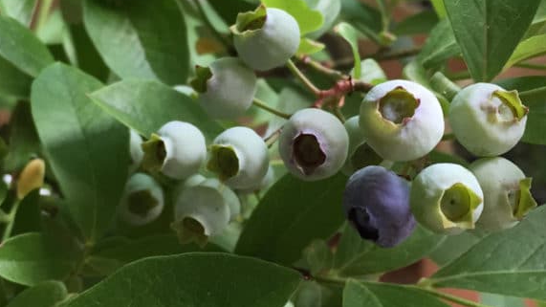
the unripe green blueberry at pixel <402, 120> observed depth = 19 centimeters.
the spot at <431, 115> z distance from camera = 19 centimeters.
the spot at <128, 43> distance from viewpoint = 26 centimeters.
